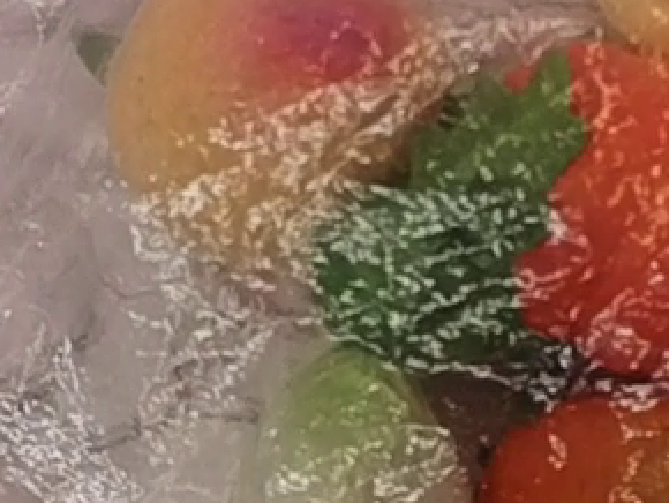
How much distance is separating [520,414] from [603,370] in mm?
17

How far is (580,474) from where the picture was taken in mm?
131

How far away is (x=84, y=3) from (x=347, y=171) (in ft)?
0.510

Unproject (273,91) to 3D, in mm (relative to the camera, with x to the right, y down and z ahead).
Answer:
(-11, -29, 142)

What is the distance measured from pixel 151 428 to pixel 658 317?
0.447 ft

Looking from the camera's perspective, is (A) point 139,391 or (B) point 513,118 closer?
(B) point 513,118

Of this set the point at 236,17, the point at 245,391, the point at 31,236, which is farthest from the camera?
the point at 31,236

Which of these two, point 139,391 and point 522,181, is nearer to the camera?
point 522,181

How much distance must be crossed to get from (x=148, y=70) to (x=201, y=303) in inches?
3.12

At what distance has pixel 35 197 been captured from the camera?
0.765 ft

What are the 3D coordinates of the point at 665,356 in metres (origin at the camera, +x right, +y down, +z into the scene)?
(0.057, 0.018, 0.129)

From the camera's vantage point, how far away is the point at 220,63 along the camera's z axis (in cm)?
14.5

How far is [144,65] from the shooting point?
0.152 metres

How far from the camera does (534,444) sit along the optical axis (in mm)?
137

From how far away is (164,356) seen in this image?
0.693 ft

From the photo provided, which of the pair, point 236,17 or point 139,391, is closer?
point 236,17

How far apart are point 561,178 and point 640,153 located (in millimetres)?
15

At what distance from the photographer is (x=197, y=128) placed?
14.4 centimetres

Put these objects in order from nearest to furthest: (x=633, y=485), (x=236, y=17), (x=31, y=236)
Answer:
(x=633, y=485) < (x=236, y=17) < (x=31, y=236)

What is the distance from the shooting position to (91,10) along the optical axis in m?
0.248

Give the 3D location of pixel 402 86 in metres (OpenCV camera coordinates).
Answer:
(0.012, -0.030, 0.142)

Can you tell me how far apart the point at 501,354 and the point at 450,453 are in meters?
0.020

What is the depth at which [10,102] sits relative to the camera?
24.5 cm
